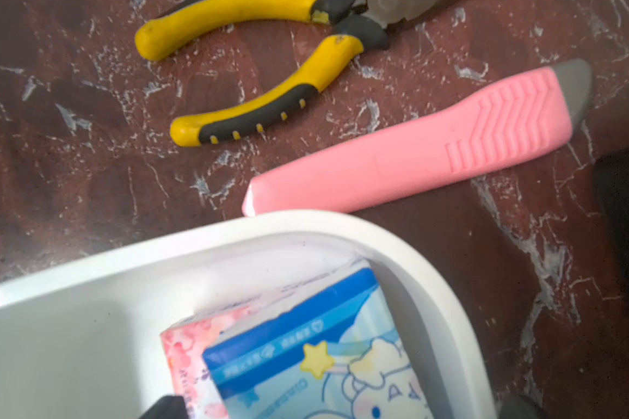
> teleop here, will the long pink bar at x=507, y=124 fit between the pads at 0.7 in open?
nope
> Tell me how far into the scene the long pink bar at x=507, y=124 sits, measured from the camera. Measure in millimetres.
Looks like 153 mm.
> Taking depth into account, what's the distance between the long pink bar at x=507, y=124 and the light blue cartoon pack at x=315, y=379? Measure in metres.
Somewhere around 0.120 m.
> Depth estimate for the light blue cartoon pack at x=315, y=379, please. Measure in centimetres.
Looks like 9.9 cm.
